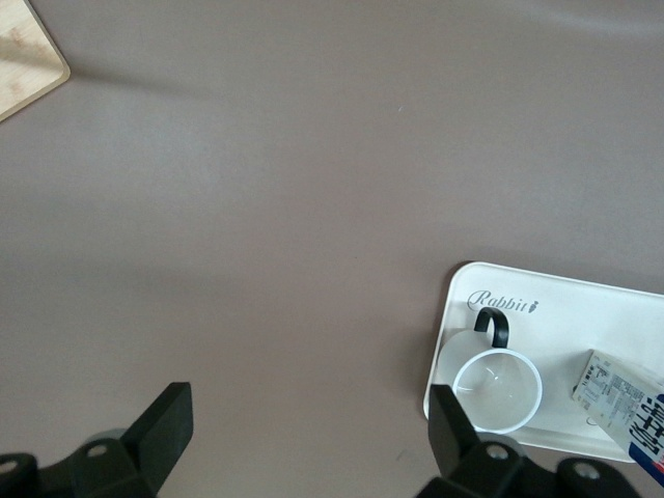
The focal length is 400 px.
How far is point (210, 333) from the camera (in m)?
0.51
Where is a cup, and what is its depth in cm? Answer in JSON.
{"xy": [494, 381], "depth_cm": 51.0}
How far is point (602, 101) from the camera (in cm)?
47.1
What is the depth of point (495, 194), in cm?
48.6
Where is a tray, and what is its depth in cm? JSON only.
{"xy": [561, 319], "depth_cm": 50.1}
